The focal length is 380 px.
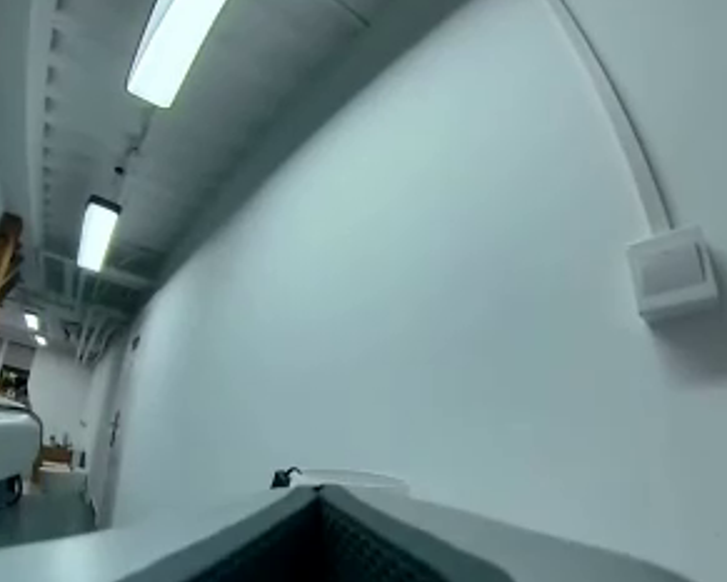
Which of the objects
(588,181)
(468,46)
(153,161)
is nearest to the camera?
(588,181)

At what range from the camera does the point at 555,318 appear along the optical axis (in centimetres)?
46.8

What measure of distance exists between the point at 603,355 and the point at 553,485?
0.164 metres

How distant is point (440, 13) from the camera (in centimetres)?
81.2

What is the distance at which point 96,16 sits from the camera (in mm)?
1047

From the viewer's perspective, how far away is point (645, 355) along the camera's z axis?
376 millimetres

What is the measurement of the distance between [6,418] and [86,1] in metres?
1.701

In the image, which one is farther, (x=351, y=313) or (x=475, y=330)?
(x=351, y=313)

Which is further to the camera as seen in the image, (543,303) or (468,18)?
(468,18)

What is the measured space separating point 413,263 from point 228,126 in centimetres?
139.0

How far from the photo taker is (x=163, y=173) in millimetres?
1940

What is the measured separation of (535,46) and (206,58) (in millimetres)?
1272

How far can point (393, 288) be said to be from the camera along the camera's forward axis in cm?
70.6

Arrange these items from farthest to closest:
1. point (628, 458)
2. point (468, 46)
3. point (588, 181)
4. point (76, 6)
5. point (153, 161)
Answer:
point (153, 161) > point (76, 6) > point (468, 46) > point (588, 181) > point (628, 458)

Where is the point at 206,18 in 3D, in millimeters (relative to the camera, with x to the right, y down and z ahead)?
(-436, -799, 896)

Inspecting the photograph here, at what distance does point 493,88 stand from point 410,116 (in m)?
0.212

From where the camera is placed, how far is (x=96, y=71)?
1280 mm

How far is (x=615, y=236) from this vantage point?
0.432 m

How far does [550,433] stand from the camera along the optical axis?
1.417 feet

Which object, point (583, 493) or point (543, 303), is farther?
point (543, 303)

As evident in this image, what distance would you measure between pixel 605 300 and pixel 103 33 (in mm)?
1819

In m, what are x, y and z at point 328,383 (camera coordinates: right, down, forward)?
(-0.071, 0.194, 0.773)

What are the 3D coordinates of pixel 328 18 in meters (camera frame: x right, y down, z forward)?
(-0.100, -0.954, 1.152)
